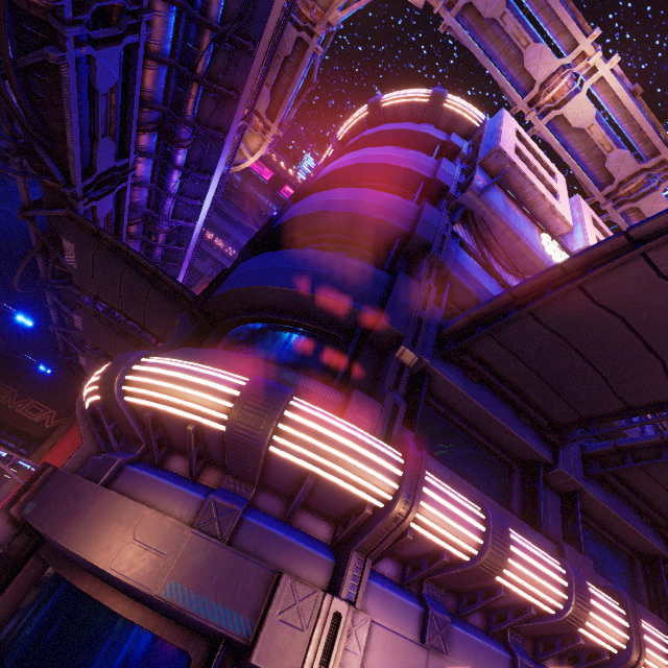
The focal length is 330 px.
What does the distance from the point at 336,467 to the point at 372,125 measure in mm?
13906

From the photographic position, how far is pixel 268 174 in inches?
1720

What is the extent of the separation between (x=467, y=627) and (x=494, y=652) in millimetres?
526

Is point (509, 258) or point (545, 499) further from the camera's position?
point (509, 258)

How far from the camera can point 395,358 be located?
5902 mm

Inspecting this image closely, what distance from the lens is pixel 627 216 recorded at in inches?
570

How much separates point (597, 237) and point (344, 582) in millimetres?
12586

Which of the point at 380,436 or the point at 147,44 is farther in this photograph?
the point at 147,44

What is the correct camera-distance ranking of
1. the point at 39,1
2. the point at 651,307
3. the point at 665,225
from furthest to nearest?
the point at 39,1 → the point at 651,307 → the point at 665,225

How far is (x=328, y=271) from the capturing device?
671cm

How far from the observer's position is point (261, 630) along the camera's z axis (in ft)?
10.8

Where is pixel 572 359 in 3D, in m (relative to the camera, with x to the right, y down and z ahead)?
(4.54, 0.49, 6.36)

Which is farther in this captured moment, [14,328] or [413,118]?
[14,328]

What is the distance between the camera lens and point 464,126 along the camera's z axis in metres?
12.5

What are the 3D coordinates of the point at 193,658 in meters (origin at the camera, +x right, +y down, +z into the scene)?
(-1.49, 3.44, 3.54)

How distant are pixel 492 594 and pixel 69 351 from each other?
3035 centimetres

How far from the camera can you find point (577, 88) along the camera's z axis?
12312mm

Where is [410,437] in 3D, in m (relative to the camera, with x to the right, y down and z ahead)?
(1.24, 1.68, 5.39)

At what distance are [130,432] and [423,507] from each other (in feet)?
13.9

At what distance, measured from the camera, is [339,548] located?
4.21 metres

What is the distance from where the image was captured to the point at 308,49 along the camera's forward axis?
44.6 ft

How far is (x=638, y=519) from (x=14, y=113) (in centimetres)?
1902

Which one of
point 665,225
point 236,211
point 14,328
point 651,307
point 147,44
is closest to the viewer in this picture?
point 665,225
